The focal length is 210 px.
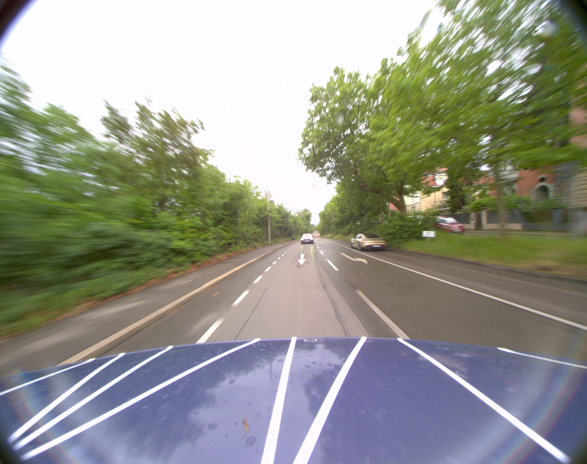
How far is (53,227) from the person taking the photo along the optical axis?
16.4 ft

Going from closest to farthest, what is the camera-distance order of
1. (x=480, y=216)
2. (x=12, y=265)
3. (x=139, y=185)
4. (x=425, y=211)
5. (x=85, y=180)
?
(x=12, y=265) < (x=85, y=180) < (x=139, y=185) < (x=480, y=216) < (x=425, y=211)

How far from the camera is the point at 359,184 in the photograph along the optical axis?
21918 mm

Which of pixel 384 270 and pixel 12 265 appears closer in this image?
pixel 12 265

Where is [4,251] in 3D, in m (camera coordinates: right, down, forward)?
(-4.78, 0.28, 3.40)

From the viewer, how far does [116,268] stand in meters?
5.28

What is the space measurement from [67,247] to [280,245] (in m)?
21.9

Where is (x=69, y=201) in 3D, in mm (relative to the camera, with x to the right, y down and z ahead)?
(-6068, -888, 5558)

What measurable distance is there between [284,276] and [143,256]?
15.1 feet

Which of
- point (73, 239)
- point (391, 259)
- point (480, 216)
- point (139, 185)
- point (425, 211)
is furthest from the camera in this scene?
point (425, 211)

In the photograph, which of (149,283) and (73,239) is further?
(149,283)

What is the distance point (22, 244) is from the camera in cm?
370

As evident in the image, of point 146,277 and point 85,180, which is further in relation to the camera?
point 85,180

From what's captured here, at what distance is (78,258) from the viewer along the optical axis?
4441 mm

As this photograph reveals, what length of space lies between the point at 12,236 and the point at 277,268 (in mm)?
7492

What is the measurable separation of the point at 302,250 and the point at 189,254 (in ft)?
35.8

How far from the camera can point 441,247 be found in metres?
11.6

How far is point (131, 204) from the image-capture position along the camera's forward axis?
6.70 metres

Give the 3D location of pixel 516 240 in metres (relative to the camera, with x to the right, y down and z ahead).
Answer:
(9.10, 0.27, 8.47)

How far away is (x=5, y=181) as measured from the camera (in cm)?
589

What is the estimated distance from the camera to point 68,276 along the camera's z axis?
4.79 metres

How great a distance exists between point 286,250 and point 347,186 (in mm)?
8934

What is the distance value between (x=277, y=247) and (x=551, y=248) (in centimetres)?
1862
